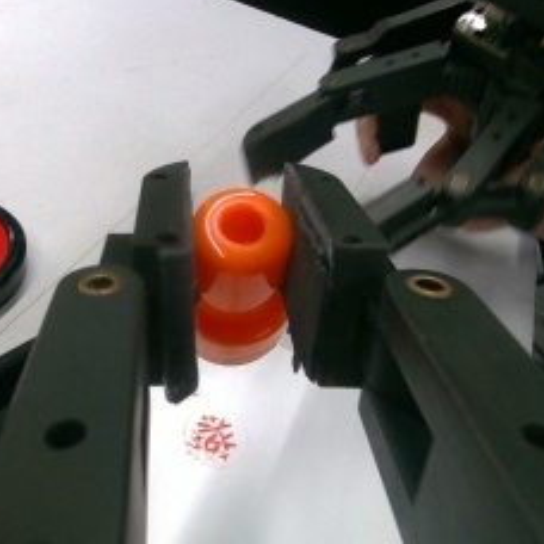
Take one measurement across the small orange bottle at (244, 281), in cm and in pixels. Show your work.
Physical span ≈ 3.5 cm
Edge pixels: (242, 189), (246, 361)
Span in pixels = √((246 - 242)² + (361 - 189)²) = 172 px
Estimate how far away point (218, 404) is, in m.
0.195
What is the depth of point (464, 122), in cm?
22.7
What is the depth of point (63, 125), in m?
0.304
